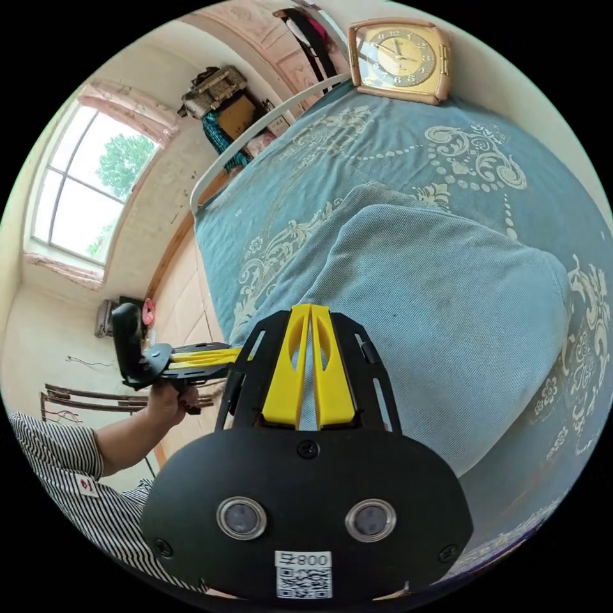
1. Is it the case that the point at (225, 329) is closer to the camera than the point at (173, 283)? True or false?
true
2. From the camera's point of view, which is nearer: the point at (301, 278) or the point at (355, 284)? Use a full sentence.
Between the point at (301, 278) and the point at (355, 284), the one more in the foreground is the point at (355, 284).
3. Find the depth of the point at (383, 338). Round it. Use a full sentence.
Relative to the camera, the point at (383, 338) sits at a depth of 22 centimetres.
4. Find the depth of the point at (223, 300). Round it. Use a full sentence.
The depth of the point at (223, 300) is 44 centimetres.
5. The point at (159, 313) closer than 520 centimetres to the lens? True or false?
true
